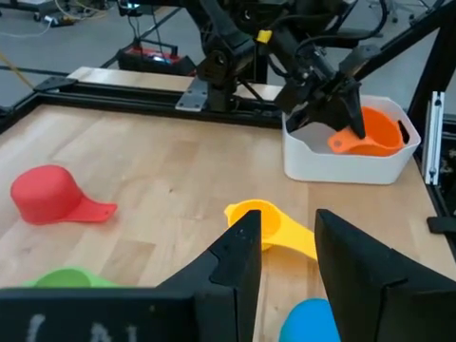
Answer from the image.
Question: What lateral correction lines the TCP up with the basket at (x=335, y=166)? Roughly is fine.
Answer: Roughly 10 centimeters to the right for the basket at (x=335, y=166).

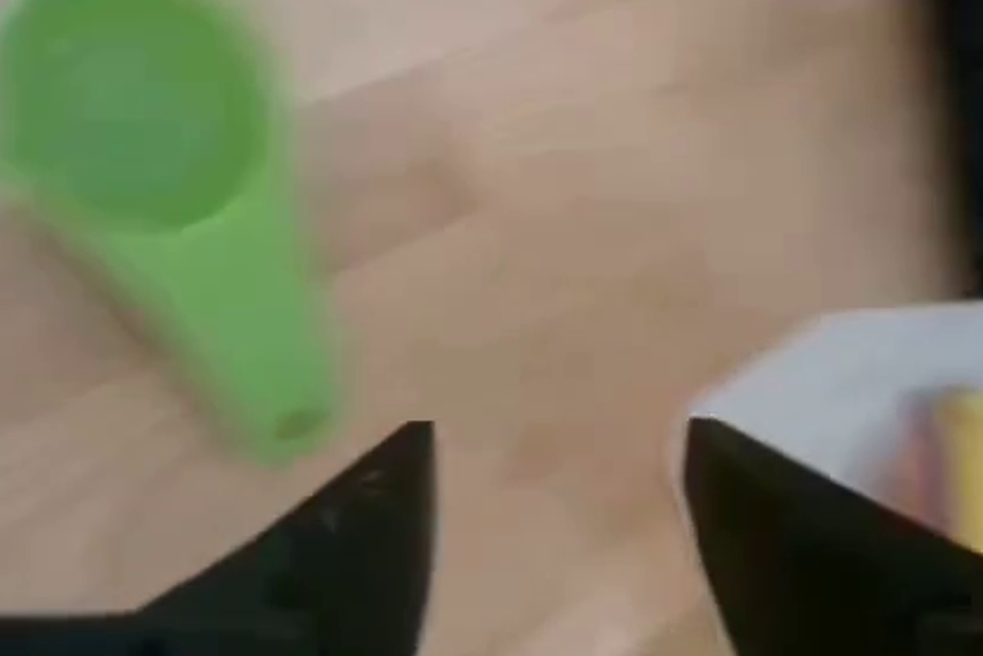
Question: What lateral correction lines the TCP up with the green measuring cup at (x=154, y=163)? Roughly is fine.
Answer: Roughly 9 centimeters to the left for the green measuring cup at (x=154, y=163).

